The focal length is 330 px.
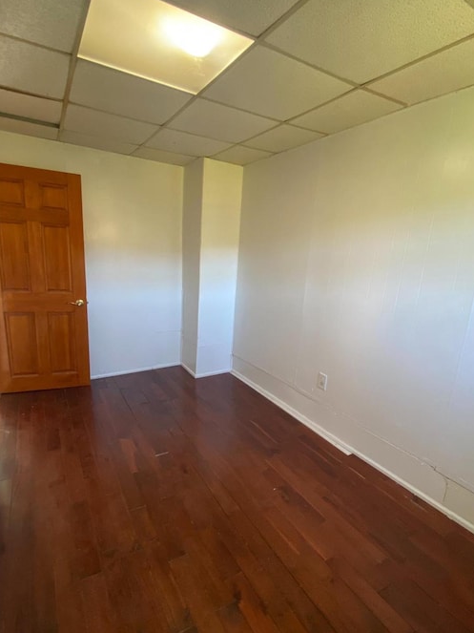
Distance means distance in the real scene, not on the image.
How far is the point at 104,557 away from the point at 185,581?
44 cm

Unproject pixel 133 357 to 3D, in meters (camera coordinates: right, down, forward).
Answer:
(-1.27, 0.52, 4.02)

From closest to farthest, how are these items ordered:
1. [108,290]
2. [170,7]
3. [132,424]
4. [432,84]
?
[170,7]
[432,84]
[132,424]
[108,290]

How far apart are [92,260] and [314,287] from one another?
2382 millimetres

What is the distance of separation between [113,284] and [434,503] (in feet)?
11.6

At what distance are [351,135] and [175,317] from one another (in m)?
2.72

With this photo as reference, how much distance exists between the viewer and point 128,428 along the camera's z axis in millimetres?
2769

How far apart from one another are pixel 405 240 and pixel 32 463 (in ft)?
9.70

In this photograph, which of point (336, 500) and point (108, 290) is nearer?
point (336, 500)

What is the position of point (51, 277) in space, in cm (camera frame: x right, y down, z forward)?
(-185, -37, 335)

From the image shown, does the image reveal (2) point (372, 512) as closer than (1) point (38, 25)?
No

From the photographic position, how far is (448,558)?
1.66 metres

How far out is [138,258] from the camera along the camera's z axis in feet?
12.7

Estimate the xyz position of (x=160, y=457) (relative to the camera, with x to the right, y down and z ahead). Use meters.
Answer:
(-0.57, 1.06, 2.39)

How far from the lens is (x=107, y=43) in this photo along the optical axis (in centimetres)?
174

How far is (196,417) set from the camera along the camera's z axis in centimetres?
300

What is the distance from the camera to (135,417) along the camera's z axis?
295 centimetres

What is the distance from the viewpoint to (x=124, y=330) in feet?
12.9

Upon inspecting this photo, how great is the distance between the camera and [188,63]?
185 centimetres

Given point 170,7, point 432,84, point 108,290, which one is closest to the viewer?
point 170,7

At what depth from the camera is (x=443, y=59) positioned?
1613 millimetres

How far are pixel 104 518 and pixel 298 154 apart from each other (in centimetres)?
313

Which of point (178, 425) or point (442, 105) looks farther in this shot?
point (178, 425)
